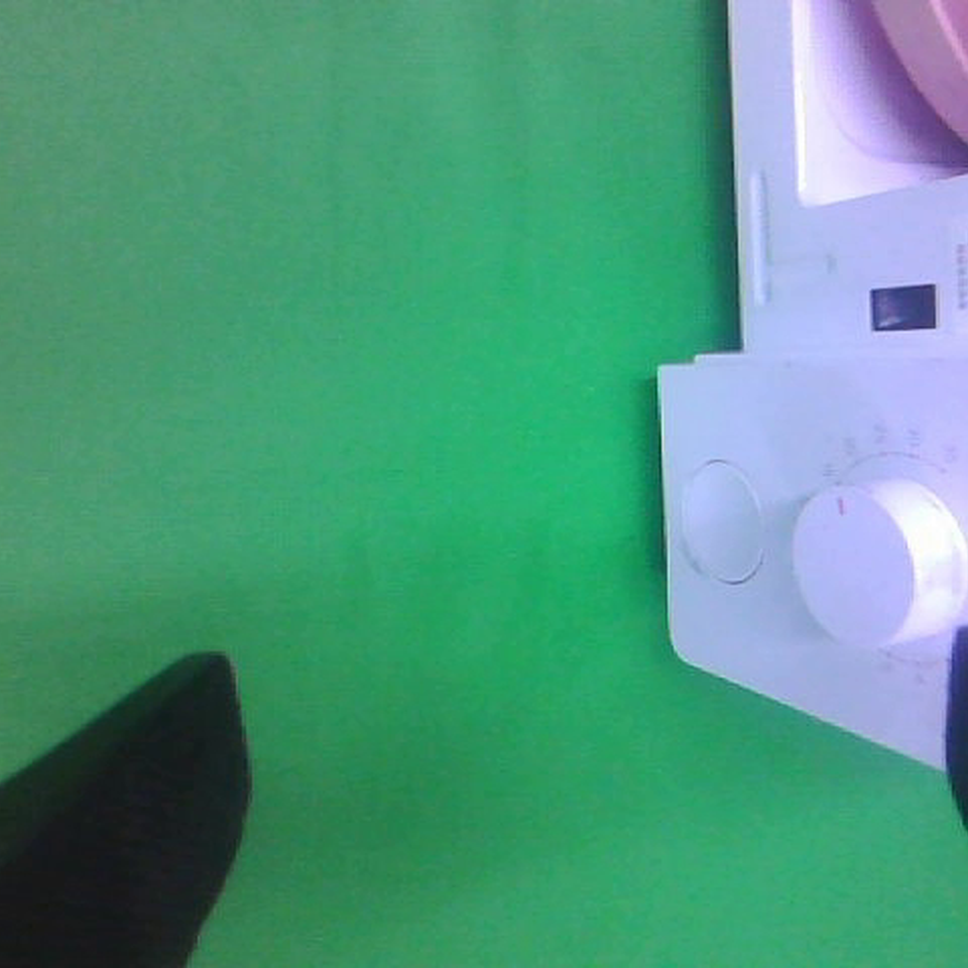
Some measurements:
Would the hand remain short of the round button near 722,521 following a 6 cm forward move along its axis? Return a boolean. True
what's the side-to-side gap from the fingers to the round button near 722,521
A rough figure will do. Around 4 cm right.
Looking at the gripper, is the white knob near 882,563 off to its left or its right? It's right for the white knob near 882,563.
Along the approach axis only, how far from the fingertips to the white knob near 882,563? A rough figure will do. 9 cm in the pointing direction.
